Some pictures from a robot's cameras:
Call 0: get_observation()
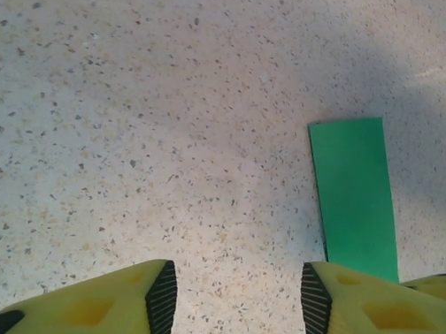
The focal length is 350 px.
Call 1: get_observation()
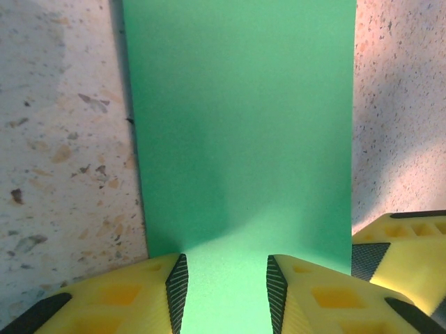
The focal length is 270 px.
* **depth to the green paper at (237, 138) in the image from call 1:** 9.2 centimetres.
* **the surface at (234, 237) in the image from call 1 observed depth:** 10.3 centimetres.
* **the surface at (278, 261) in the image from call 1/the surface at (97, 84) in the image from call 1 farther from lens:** The surface at (278, 261) in the image from call 1.
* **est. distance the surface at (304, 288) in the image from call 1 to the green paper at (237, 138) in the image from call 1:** 4.9 centimetres.
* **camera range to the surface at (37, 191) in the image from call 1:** 6.0 centimetres.
